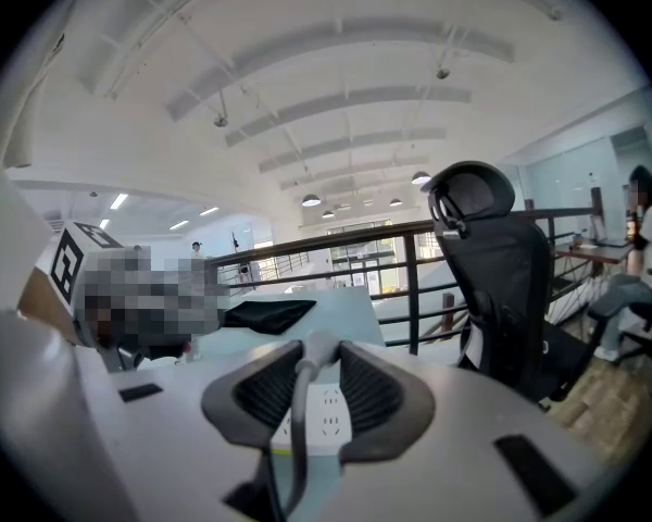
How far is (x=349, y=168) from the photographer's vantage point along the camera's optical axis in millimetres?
4869

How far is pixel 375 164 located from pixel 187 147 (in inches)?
201.54

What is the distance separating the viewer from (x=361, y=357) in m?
0.077

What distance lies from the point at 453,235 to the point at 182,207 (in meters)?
6.913

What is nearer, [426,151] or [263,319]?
[263,319]

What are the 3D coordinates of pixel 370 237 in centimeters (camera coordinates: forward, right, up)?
(91.3, 25.2, 13.3)

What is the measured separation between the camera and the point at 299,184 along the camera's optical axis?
5354 mm

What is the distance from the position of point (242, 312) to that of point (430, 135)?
222.83 inches

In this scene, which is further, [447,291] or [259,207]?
[259,207]

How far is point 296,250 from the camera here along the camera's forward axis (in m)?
1.013

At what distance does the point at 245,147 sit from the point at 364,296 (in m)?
4.505

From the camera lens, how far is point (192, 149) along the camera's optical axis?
96.05 inches

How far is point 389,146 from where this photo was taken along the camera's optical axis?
3957mm

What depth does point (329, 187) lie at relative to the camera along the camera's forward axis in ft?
18.736

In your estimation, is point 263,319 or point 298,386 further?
point 263,319

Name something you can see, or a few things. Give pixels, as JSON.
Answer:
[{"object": "grey cable", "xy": [297, 422]}]

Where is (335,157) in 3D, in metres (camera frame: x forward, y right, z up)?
(4.325, 0.275, 3.050)

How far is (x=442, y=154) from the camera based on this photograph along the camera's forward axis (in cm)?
393.0
